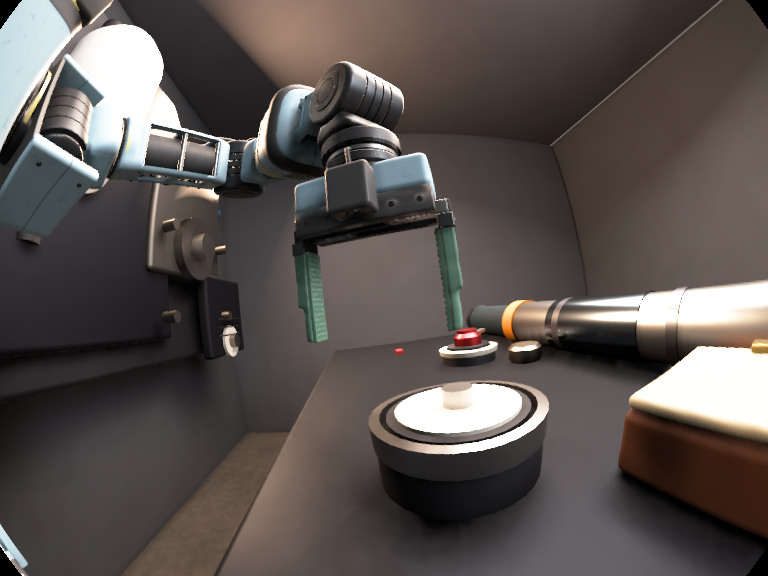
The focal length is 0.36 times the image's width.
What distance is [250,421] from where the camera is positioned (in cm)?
196.0

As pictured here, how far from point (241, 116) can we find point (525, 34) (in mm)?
2080

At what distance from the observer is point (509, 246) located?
2.298 meters

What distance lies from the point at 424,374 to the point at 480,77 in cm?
208.4

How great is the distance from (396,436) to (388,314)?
1984 mm

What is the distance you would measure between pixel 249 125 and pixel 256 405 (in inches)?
89.37

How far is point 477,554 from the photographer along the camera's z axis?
3.63 inches

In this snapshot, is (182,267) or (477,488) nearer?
(477,488)

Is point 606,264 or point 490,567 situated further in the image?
point 606,264

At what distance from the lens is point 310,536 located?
0.119 metres

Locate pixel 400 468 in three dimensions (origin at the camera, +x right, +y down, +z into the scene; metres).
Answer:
(0.010, 0.109, 0.144)

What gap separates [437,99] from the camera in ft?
5.967

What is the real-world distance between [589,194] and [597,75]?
1.201m

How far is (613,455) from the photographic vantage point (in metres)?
0.133

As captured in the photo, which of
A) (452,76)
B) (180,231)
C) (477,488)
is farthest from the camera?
(452,76)

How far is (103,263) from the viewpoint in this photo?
1.715ft

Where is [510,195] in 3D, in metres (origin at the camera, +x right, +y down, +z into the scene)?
(1.192, -0.871, 2.346)

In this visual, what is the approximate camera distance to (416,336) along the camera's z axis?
2153mm

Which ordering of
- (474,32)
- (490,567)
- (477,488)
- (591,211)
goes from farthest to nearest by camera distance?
(591,211) > (474,32) > (477,488) > (490,567)

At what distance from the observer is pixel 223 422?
1.607 metres

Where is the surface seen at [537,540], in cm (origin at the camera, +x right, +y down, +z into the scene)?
(8.2, 13.5, 8.9)

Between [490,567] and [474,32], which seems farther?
[474,32]

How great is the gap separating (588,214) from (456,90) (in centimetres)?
176.1
